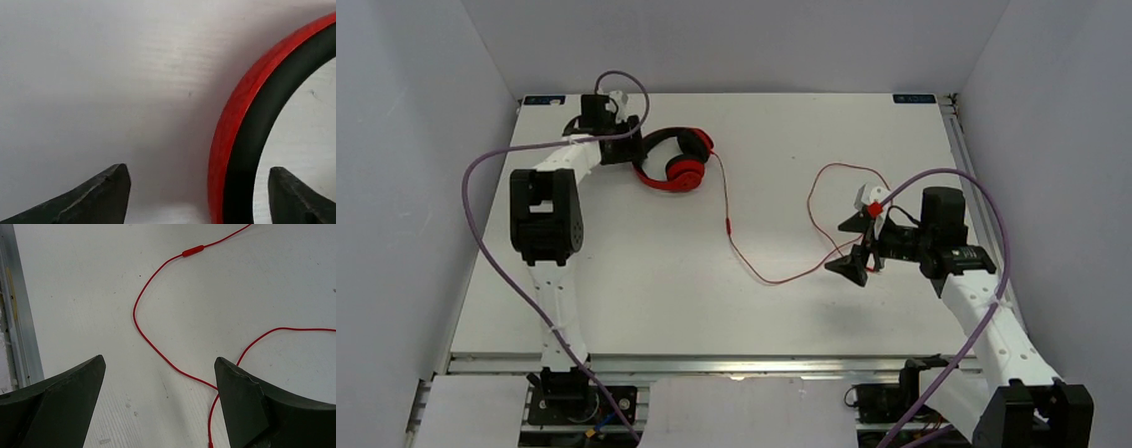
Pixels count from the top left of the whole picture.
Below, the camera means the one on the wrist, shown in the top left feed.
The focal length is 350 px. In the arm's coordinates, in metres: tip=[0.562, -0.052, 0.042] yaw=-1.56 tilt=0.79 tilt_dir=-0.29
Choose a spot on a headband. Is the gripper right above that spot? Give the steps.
Headband: pixel (234, 159)
Where the gripper would land: (187, 164)
Gap right in the image ≈ 0.013 m
Gap up in the image ≈ 0.008 m
Image right, in the arm's axes = (cos(yaw), sin(yaw)) = (cos(-1.56), sin(-1.56)) = (0.011, -1.000)
Image up, in the arm's axes = (-sin(yaw), cos(yaw)) = (1.000, 0.011)
Move = gap right × image right + gap up × image up = 0.013 × (0.011, -1.000) + 0.008 × (1.000, 0.011) = (0.008, -0.013) m
Target = tip + move = (0.562, -0.052) + (0.008, -0.013) = (0.570, -0.065) m
Distance to move = √(0.008² + (-0.013)²) = 0.015 m
Lined up (within 0.02 m)? 0.015 < 0.02, so yes
